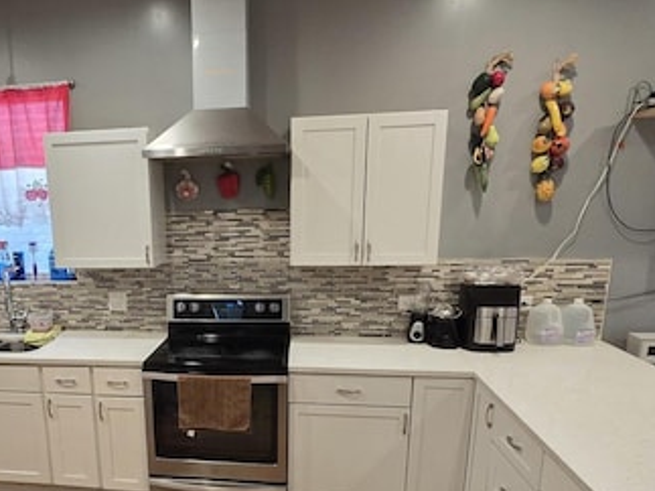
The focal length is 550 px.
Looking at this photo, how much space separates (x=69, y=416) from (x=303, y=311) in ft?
4.64

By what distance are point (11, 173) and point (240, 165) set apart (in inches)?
55.1

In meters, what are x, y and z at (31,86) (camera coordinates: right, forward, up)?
(-1.69, 3.00, 0.91)

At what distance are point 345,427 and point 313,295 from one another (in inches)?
32.2

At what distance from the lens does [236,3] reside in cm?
285

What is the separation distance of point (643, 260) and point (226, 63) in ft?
7.65

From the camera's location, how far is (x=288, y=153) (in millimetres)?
2694

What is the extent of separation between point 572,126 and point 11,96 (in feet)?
9.80

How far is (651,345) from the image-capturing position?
121 inches

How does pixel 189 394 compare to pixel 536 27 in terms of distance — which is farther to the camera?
pixel 536 27

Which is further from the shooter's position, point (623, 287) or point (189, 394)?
point (623, 287)

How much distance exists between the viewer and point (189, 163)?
306 cm

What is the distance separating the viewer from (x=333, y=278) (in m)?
3.14

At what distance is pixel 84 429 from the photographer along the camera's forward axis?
8.40ft

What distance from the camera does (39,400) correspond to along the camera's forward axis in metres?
2.54

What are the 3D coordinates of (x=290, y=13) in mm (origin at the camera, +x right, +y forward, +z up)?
(-235, 3083, 1164)

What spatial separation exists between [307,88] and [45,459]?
2.43 metres

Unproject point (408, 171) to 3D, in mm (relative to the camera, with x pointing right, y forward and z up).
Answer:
(341, 2840, 322)

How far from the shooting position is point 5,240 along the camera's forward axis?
3.12 meters

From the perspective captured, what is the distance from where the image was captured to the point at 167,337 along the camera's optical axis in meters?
2.98
